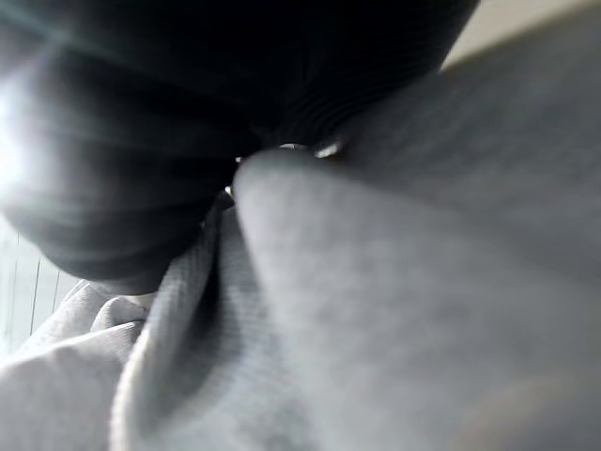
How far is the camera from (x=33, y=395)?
0.06 meters

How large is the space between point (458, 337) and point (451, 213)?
0.03 metres

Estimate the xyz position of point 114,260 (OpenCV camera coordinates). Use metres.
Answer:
(-0.041, 0.005, 0.071)

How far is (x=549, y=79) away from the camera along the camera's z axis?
0.08m

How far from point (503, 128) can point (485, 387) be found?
6.8cm

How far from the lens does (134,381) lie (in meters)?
0.05

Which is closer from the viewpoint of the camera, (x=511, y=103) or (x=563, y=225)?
(x=563, y=225)

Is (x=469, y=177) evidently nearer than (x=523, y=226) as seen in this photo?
No

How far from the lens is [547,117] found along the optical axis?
0.247 ft

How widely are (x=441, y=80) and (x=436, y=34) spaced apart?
0.01 m

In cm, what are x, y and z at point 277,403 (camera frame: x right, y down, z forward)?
(-0.1, 2.7, 4.8)

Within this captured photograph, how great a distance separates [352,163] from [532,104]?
0.05 m

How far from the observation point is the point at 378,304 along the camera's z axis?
0.05 m

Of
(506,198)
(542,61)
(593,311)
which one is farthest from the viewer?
(542,61)

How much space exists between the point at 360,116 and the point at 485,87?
3.0 centimetres

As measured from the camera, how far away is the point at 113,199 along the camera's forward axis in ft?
0.17

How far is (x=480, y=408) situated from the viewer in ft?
0.13

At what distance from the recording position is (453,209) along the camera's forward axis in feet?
0.21

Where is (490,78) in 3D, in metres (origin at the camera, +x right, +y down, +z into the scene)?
(0.049, -0.039, 0.072)

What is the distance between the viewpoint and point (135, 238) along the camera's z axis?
66 mm

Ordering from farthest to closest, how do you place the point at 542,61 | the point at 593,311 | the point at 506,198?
the point at 542,61 → the point at 506,198 → the point at 593,311
